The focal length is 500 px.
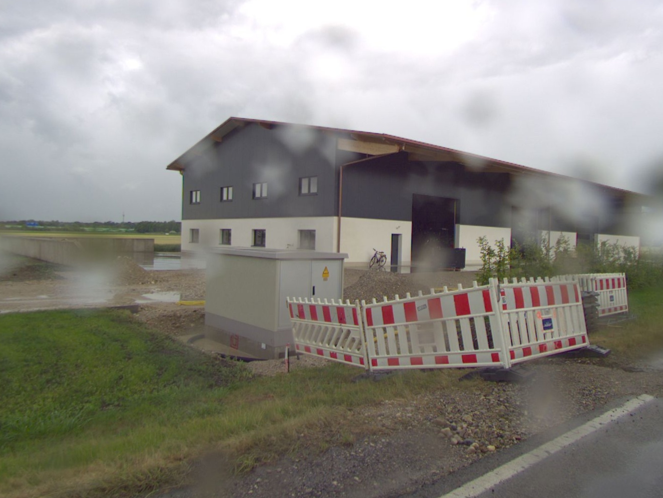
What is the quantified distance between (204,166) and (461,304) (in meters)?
40.5

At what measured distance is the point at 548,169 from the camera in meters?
38.0

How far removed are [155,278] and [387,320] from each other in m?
15.3

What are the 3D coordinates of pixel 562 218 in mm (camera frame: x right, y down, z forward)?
(23631, -3026, 51310)

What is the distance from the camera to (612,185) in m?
46.5

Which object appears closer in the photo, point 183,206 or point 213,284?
point 213,284

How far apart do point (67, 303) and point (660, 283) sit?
22.8m

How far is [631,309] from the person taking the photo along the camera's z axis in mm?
13177

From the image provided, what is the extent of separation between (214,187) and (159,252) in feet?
44.3

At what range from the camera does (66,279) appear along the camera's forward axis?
1880 centimetres

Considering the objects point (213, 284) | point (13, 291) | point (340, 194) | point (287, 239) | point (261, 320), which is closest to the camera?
point (261, 320)

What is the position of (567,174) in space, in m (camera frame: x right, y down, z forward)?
(19.03, -5.77, 40.36)

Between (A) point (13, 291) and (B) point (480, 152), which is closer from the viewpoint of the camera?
(A) point (13, 291)

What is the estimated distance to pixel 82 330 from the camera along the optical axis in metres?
9.67

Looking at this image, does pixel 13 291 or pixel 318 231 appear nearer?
pixel 13 291

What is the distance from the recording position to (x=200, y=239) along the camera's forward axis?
44155mm

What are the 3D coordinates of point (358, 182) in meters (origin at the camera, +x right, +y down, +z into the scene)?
(1.71, -4.12, 31.92)

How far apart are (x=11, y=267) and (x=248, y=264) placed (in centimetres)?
1751

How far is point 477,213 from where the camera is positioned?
41.1 metres

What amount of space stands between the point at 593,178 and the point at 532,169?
10.5 m

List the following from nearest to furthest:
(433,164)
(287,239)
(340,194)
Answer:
(340,194) → (287,239) → (433,164)

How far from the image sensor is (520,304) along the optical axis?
6169 mm

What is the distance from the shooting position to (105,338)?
360 inches
